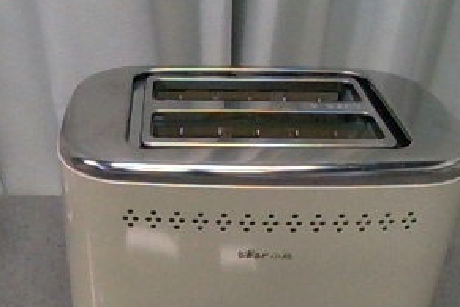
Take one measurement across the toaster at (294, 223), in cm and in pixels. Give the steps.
Actual size ≈ 23.0 cm
Endpoints: (67, 223), (454, 223)
Apparent size = 454 - 67 = 387 px
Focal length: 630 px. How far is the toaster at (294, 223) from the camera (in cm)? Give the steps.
Depth = focal length × actual size / apparent size = 630 × 23.0 / 387 = 37.4 cm
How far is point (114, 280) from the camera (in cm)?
38.8
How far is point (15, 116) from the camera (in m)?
0.64
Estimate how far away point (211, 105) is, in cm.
41.0
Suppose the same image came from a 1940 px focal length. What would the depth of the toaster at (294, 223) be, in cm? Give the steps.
Depth = focal length × actual size / apparent size = 1940 × 23.0 / 387 = 115.3 cm
